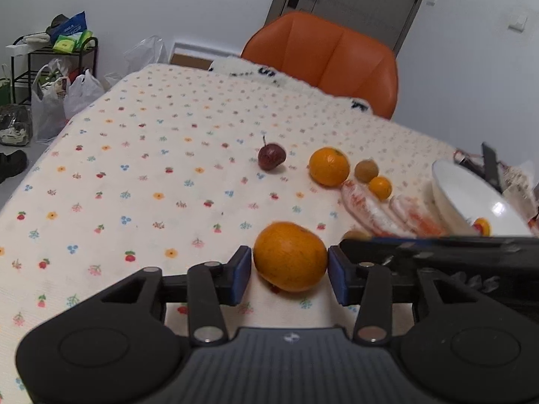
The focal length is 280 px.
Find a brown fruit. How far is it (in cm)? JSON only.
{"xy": [367, 170], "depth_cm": 29.7}
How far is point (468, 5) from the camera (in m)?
1.045
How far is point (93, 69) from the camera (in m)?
1.323
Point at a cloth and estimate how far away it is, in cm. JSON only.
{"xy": [152, 176], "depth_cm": 20.0}
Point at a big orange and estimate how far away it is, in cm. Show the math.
Position in the image: (290, 256)
Opposite edges: (256, 237), (322, 275)
Size in the image = sqrt((322 - 256)^2 + (275 - 237)^2) = 76 px
True size ≈ 4.1 cm
Depth = focal length * true size / size in the image = 280 * 4.1 / 76 = 15.1 cm
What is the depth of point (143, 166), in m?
0.204
